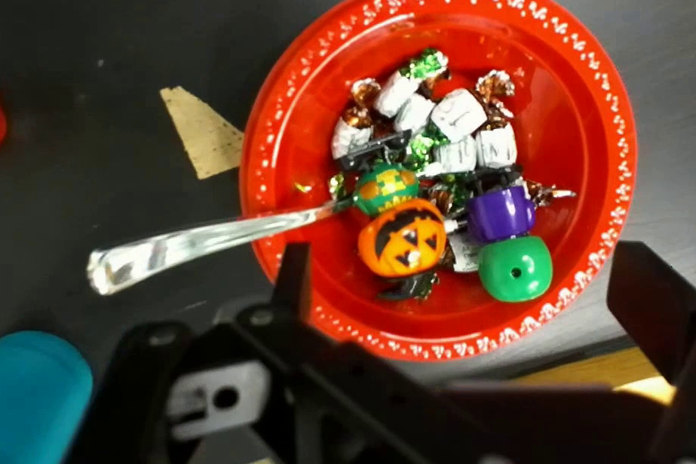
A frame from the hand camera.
Width of the green ball at [513, 259] please. Round it. About 3 centimeters.
How distant is the green ball at [513, 259] from the red bowl at [473, 15]? Round it. About 11 centimeters.
What's the distance from my viewpoint to the shiny utensil handle? Round it. About 17 centimeters.
